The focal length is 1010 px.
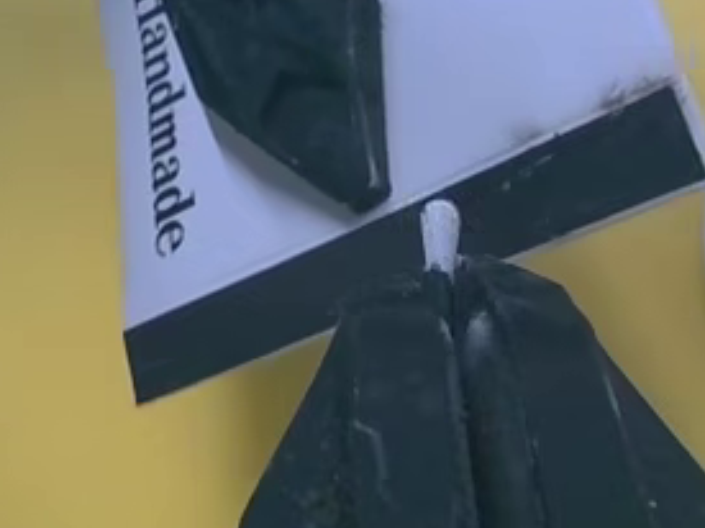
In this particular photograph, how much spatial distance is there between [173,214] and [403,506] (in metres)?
0.092

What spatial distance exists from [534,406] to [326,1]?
7.6cm

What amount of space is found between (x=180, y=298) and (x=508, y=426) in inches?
3.17

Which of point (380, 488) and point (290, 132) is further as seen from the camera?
point (290, 132)

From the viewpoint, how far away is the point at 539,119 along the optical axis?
0.389ft

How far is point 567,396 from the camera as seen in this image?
0.238 ft

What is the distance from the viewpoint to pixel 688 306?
21.5cm

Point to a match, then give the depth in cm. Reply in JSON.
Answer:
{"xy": [439, 237], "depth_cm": 11.3}

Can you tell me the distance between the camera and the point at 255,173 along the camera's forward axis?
14.1 cm

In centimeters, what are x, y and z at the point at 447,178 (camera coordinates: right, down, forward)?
(1.2, -1.1, 12.4)

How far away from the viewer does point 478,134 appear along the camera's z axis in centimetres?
12.3

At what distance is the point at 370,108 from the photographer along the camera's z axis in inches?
5.09

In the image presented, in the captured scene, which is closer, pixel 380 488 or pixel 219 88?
pixel 380 488

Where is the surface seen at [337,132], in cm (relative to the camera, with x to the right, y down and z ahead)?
(-0.2, -1.7, 13.0)

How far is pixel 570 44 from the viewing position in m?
0.118

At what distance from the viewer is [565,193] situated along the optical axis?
116 millimetres

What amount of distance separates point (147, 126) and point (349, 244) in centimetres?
4.5
